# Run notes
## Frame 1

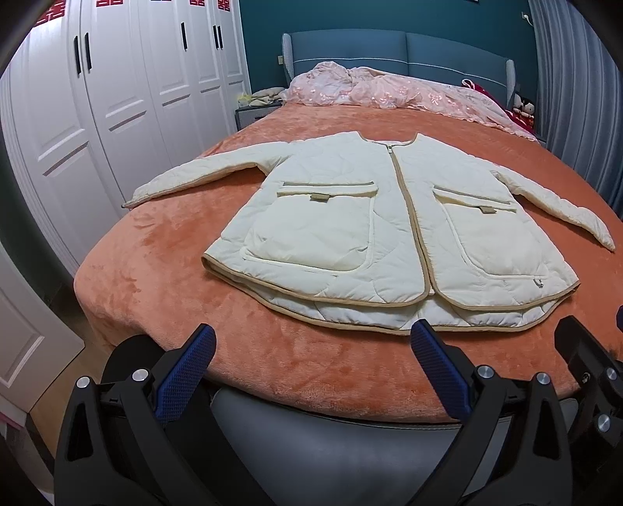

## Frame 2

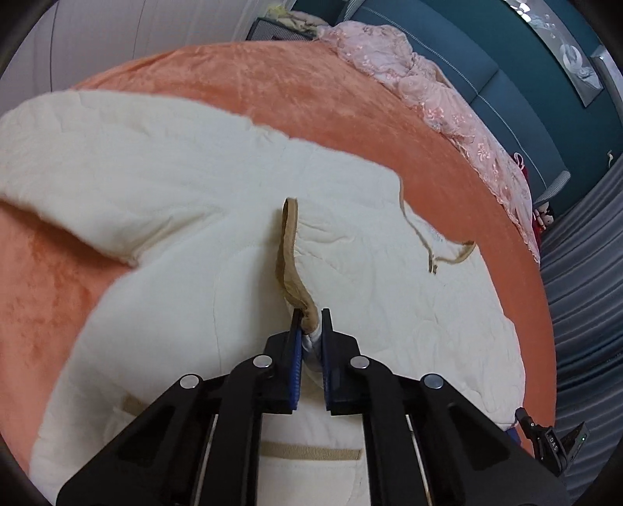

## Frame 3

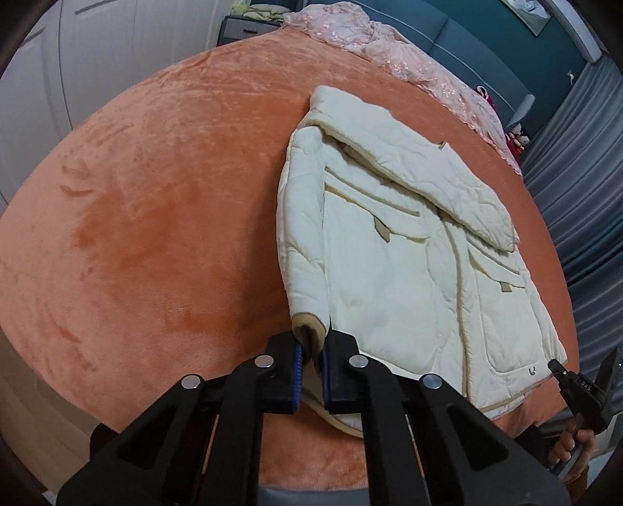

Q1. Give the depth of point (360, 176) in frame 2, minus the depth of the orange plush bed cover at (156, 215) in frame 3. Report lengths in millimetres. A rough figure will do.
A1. 78

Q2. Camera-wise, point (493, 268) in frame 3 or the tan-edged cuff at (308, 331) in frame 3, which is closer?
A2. tan-edged cuff at (308, 331) in frame 3

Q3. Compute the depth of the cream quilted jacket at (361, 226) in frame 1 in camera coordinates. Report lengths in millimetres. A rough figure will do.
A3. 328

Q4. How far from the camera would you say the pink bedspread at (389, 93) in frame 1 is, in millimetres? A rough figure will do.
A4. 1129

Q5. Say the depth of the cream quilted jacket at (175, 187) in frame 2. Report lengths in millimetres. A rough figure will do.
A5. 152

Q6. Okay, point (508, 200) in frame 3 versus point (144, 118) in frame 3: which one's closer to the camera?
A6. point (144, 118) in frame 3

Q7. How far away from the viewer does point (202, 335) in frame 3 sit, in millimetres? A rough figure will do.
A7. 163

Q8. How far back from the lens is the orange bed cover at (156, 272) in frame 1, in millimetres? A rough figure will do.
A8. 317

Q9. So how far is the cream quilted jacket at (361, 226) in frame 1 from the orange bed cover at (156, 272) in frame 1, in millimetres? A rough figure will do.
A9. 320

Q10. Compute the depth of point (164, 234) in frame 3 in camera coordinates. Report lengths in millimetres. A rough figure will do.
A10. 186

